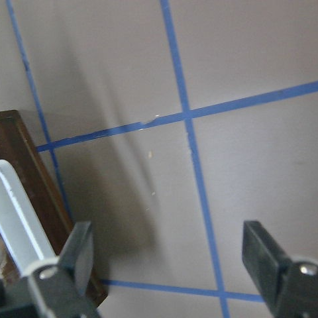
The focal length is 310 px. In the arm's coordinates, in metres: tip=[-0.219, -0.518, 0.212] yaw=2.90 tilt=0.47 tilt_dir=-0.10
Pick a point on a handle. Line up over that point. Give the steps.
Handle: at (10, 209)
Going straight down, the gripper lands at: (243, 147)
Gap right in the picture ≈ -0.198 m
Gap up in the picture ≈ -0.051 m
Picture right, in the arm's axes = (cos(yaw), sin(yaw)) = (cos(2.90), sin(2.90)) = (-0.971, 0.239)
Picture up, in the arm's axes = (-sin(yaw), cos(yaw)) = (-0.239, -0.971)
Move = gap right · picture right + gap up · picture up = -0.198 · (-0.971, 0.239) + (-0.051) · (-0.239, -0.971) = (0.204, 0.002) m
New position = tip + move = (-0.219, -0.518) + (0.204, 0.002) = (-0.015, -0.516) m
Length of the move = √(0.204² + 0.002²) = 0.204 m
Lined up before the move (within 0.02 m)? 0.204 ≥ 0.02, so no
